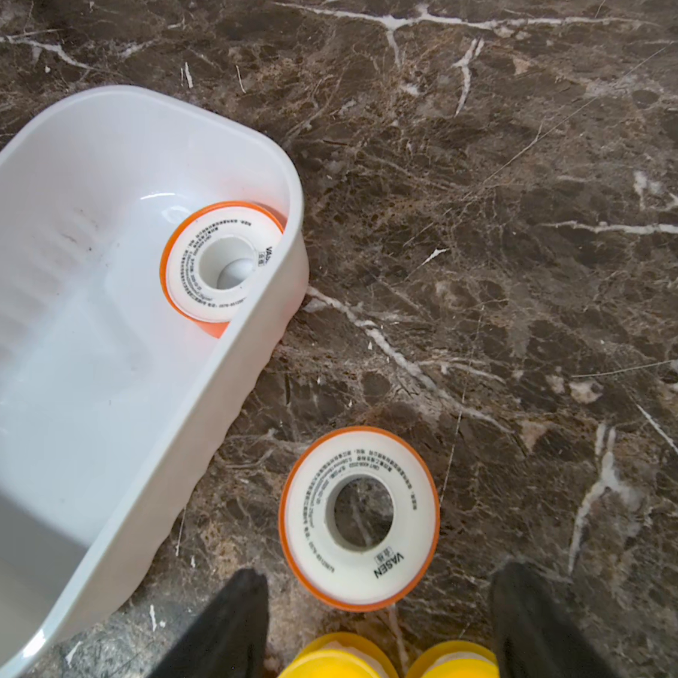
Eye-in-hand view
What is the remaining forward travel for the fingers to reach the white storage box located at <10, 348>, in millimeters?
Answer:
145 millimeters
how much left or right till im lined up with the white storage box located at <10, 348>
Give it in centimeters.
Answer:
Left: 21.5 centimeters
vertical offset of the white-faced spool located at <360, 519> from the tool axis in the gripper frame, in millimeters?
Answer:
Down: 70 millimeters
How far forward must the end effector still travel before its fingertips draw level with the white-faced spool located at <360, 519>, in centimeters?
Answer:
8.4 centimeters
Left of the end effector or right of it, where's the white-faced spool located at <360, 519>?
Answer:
Left
